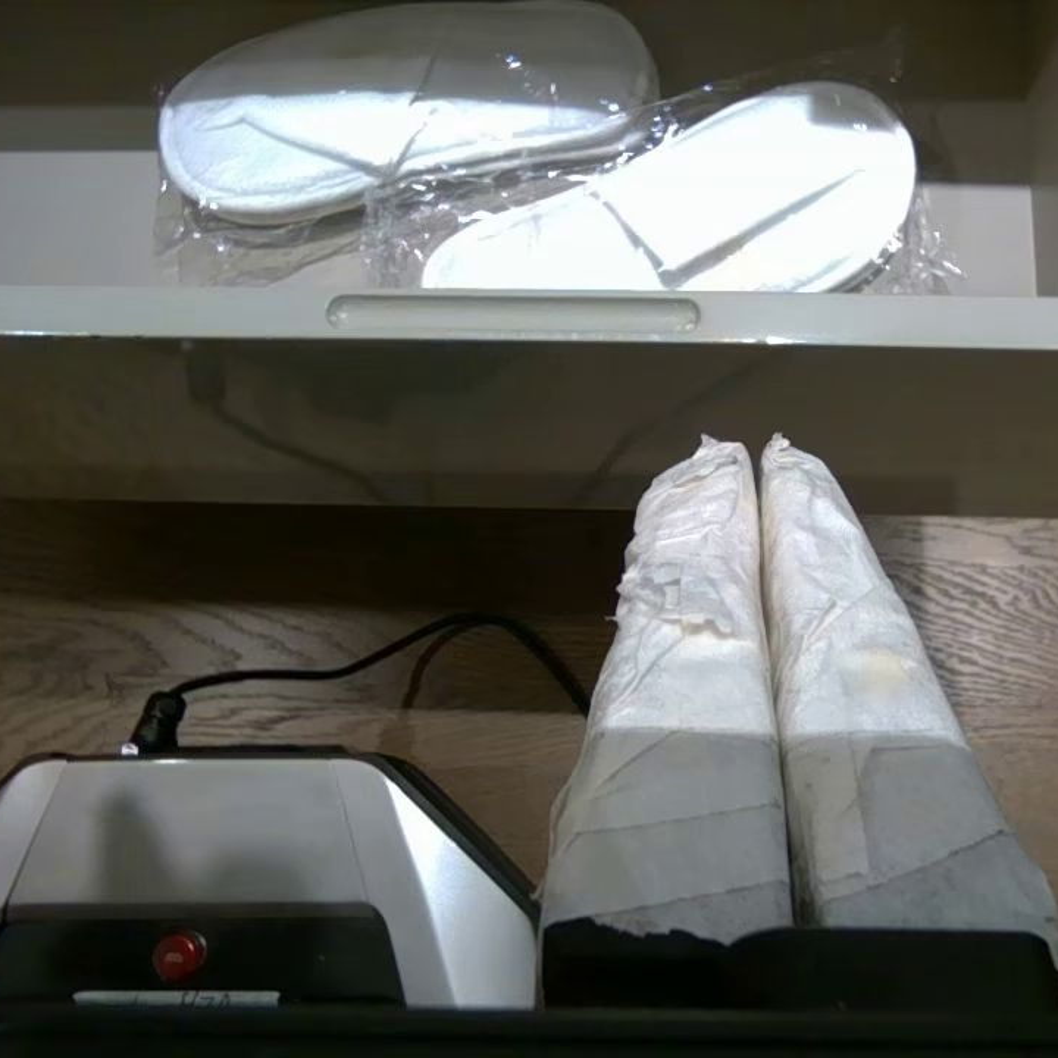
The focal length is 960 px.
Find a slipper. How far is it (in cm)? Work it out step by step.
Location: (368, 97)
Opposite edges: (160, 153), (644, 46)
Span in pixels = √((644 - 160)² + (153 - 46)²) = 496 px
Physical span ≈ 27.1 cm
Depth = focal length × physical span / span in pixels = 960 × 27.1 / 496 = 52.5 cm
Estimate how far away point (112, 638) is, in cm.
90.8
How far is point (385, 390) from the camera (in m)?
0.34
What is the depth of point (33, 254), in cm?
54.7
